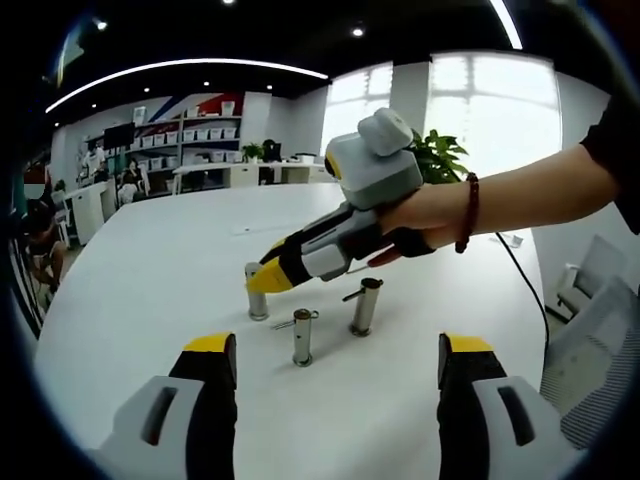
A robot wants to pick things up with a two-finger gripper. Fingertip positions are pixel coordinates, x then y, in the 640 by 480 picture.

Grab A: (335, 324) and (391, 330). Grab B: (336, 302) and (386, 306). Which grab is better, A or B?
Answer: B

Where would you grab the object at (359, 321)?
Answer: [[339, 314], [385, 296]]

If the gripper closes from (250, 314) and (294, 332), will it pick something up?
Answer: No

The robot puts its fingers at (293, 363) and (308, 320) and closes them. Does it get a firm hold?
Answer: Yes

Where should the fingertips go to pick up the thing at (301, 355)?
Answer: [[277, 336], [328, 342]]

